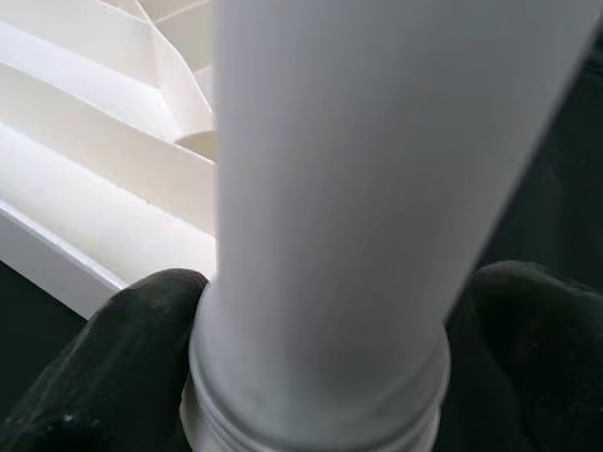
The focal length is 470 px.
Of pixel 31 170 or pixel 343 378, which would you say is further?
pixel 31 170

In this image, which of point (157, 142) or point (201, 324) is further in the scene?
point (157, 142)

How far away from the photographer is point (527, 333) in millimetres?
71

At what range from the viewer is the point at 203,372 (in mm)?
66

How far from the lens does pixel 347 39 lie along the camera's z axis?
0.062 m

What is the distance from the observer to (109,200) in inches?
7.60

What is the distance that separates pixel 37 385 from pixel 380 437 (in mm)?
49

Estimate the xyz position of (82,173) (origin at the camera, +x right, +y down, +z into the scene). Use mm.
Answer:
(-90, -21, 192)

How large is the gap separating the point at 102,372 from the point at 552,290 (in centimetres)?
7.0

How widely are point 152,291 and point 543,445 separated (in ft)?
0.217

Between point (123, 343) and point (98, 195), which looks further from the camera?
point (98, 195)

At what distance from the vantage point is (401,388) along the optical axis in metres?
0.064

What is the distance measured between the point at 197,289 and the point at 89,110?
147 millimetres

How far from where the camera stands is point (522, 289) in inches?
2.97

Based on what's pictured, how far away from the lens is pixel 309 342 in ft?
0.205

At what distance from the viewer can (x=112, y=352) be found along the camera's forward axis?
0.208 feet

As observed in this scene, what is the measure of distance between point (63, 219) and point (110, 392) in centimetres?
13.9

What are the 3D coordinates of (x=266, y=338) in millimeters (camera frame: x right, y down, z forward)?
(-5, 15, 63)

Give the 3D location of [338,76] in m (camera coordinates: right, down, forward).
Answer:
(0.005, -0.020, 0.064)

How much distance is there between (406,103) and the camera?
5.0 centimetres

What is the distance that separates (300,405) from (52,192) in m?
0.161
